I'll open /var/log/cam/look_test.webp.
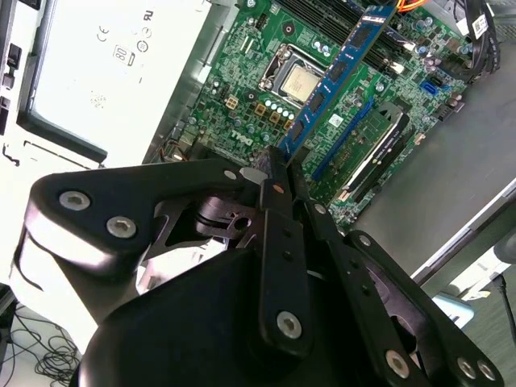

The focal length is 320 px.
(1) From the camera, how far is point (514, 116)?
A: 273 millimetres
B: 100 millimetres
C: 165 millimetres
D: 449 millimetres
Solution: A
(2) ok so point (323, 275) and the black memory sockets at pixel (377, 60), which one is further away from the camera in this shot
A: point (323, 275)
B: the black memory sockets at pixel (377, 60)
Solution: B
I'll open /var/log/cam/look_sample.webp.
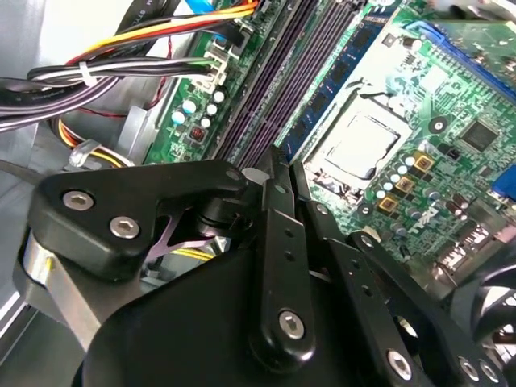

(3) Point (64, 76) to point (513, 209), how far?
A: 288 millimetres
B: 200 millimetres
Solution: A
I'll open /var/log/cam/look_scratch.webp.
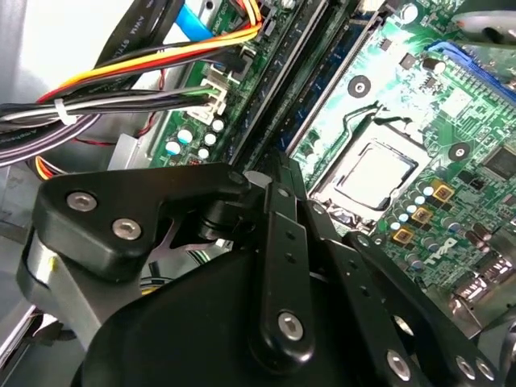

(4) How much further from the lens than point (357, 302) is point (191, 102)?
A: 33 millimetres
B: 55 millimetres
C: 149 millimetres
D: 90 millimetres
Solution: B
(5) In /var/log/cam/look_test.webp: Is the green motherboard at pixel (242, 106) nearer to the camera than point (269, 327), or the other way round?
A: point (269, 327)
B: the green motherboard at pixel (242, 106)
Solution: A
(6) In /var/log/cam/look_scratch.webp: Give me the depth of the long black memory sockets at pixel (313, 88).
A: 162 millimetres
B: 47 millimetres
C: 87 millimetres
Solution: A
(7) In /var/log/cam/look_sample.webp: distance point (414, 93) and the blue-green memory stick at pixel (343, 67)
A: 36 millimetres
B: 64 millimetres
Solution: B
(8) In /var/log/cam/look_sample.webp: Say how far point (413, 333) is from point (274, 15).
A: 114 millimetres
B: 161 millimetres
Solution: B
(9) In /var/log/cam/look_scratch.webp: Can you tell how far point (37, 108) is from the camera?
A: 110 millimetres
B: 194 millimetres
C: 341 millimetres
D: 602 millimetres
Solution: A
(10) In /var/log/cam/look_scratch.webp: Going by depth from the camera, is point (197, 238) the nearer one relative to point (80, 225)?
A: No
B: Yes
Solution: A
